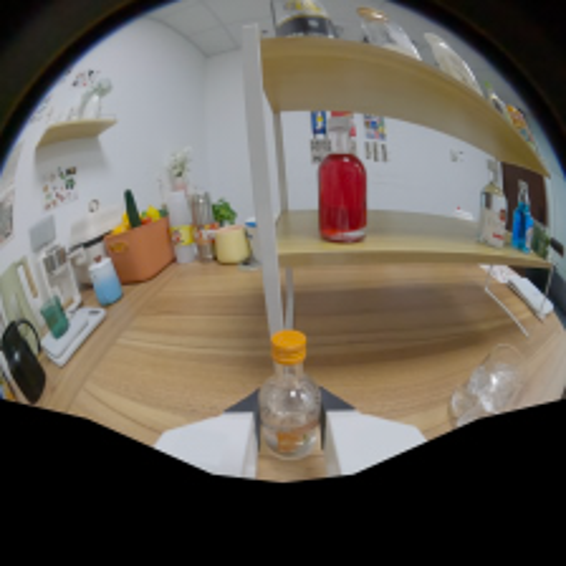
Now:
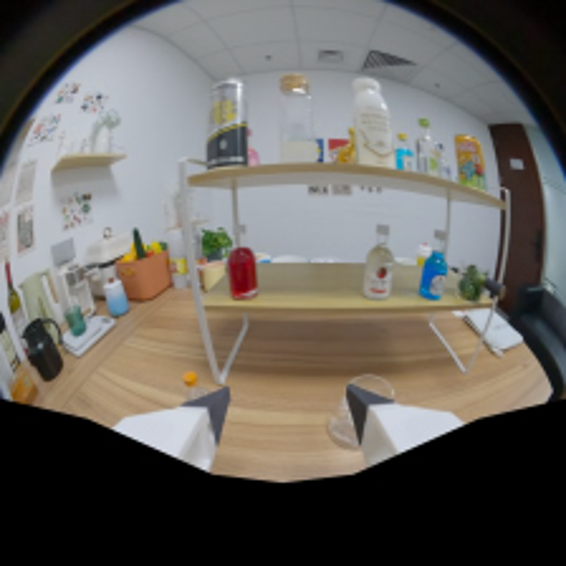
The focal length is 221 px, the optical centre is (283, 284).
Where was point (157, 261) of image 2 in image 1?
[156, 230]
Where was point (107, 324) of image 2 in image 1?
[95, 317]
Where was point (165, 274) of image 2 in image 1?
[166, 246]
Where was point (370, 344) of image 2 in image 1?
[446, 312]
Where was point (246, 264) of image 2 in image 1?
[358, 176]
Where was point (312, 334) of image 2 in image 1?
[379, 305]
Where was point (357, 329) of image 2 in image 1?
[425, 296]
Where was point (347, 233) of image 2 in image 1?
hidden
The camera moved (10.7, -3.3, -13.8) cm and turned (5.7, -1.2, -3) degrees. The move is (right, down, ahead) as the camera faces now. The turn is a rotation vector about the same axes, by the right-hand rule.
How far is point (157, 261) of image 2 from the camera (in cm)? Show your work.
Same point in image 1: (156, 230)
Lens distortion: too large to triangulate
Estimated depth ≈ 68.0 cm
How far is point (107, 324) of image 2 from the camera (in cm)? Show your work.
Same point in image 1: (95, 317)
Lens distortion: too large to triangulate
Estimated depth ≈ 48.7 cm
